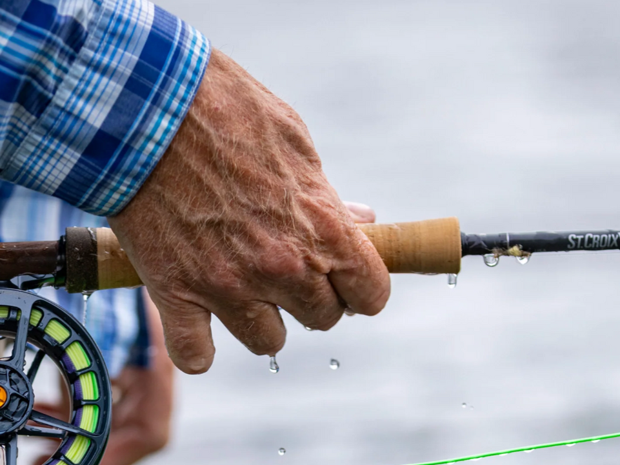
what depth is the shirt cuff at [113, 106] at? The image puts the shirt cuff at [113, 106] at a depth of 23.6 in.
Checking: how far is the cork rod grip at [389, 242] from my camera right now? The cork rod grip at [389, 242] appears at a camera distance of 26.3 in.
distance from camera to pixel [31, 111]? From where the picture was taken, pixel [31, 111] is about 23.4 in away.
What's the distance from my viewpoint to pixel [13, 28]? Judging by eye, pixel [13, 28] is 22.9 in from the camera.
